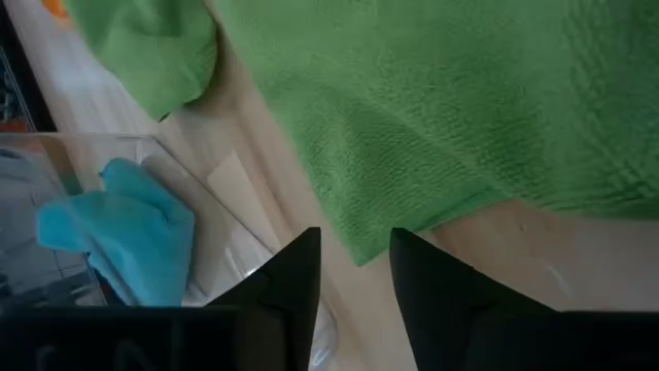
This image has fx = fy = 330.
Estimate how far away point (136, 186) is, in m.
0.253
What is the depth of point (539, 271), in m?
0.119
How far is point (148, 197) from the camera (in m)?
0.246
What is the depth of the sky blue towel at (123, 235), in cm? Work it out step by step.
Real size ≈ 7.4 cm
Edges: (100, 271), (158, 184)
Size in the image = √((158 − 100)² + (271 − 184)²) = 105 px
Depth = focal length × real size / size in the image = 330 × 7.4 / 105 = 23.3 cm
